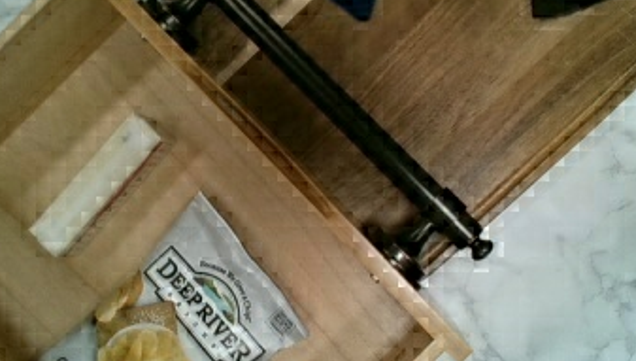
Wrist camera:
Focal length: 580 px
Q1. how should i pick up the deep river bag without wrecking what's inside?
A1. gently, by its edge

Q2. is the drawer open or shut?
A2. open

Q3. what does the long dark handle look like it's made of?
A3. dark metal

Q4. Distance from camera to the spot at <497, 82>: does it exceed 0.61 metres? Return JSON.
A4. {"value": false}

